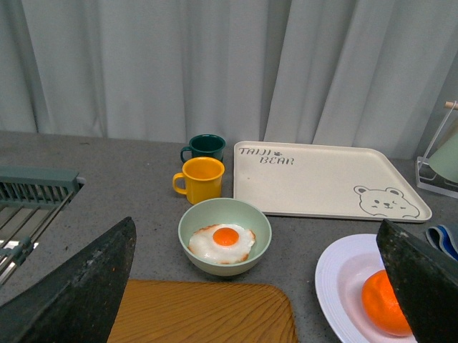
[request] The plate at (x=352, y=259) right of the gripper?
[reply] Yes
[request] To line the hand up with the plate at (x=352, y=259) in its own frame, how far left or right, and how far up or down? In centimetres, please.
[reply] right 17.4 / down 25.1
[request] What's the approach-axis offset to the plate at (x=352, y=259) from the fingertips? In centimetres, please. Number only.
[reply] 22.4
